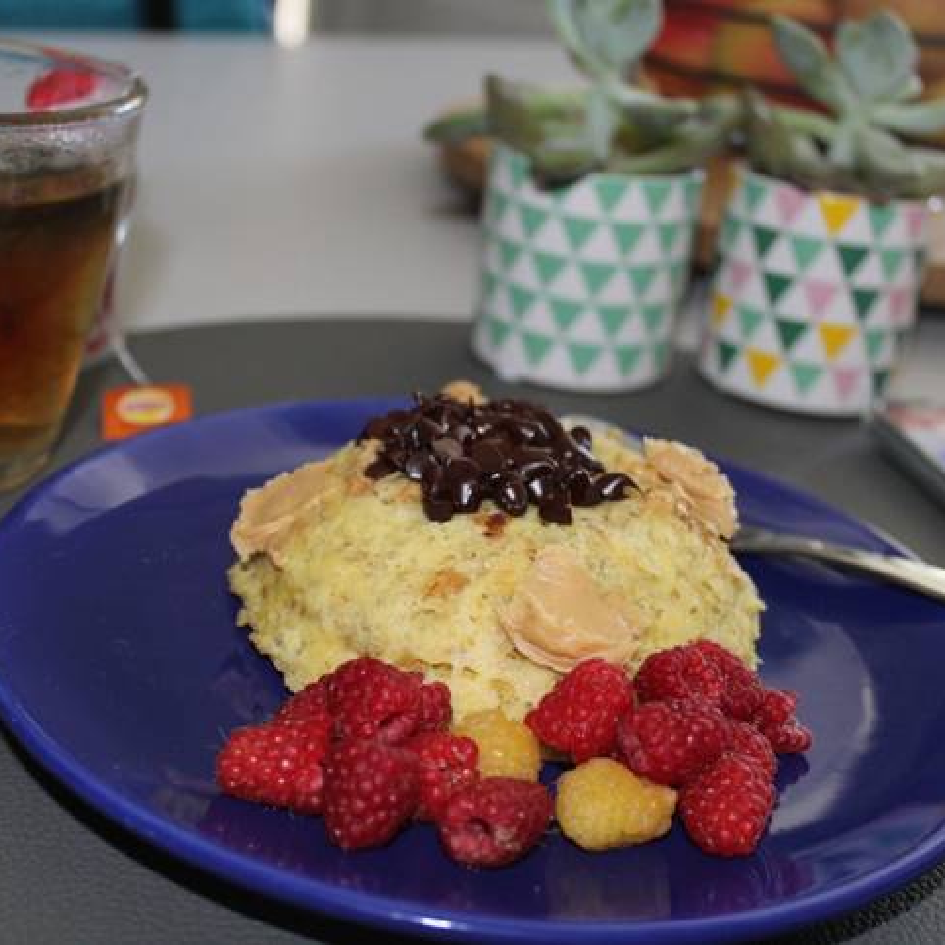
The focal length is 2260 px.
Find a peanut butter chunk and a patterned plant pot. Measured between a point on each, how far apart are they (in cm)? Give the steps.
Peanut butter chunk: pixel (565, 614), depth ~ 44.5 cm
Patterned plant pot: pixel (583, 275), depth ~ 62.5 cm
Gap in the image plane ~ 8.3 cm
Depth gap = 62.5 - 44.5 = 18.0 cm
Distance = sqrt(gap in the image plane**2 + depth gap**2) = sqrt(8.3**2 + 18.0**2) = 19.8 cm
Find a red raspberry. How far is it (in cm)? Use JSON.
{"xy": [277, 763], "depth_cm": 40.1}
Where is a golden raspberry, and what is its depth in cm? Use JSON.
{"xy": [612, 806], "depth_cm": 40.2}
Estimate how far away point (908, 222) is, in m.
0.62
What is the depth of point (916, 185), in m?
0.62
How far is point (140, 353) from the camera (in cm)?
62.6
